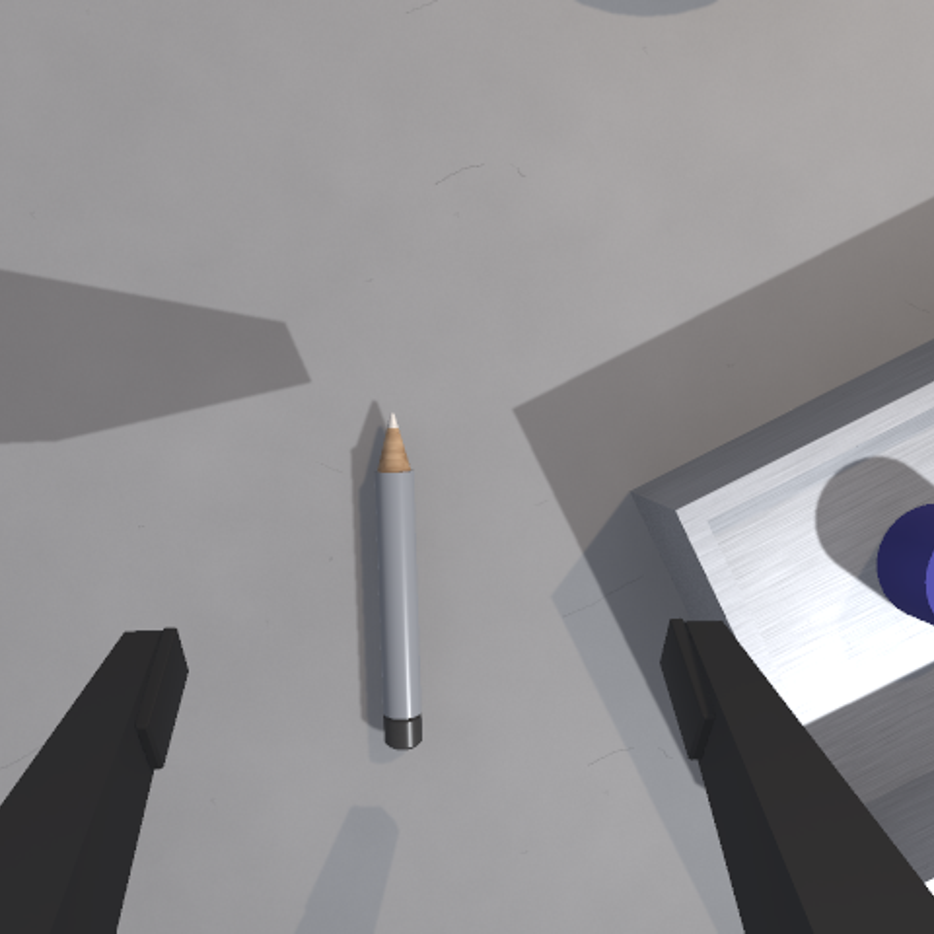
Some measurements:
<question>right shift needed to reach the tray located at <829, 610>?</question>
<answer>Yes.</answer>
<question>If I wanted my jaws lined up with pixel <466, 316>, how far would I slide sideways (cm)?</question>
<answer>Right 1.2 cm.</answer>
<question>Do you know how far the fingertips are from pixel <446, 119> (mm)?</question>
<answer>137 mm.</answer>
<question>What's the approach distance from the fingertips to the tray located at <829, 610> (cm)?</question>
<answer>6.0 cm.</answer>
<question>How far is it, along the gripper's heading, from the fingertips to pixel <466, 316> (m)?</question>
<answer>0.102 m.</answer>
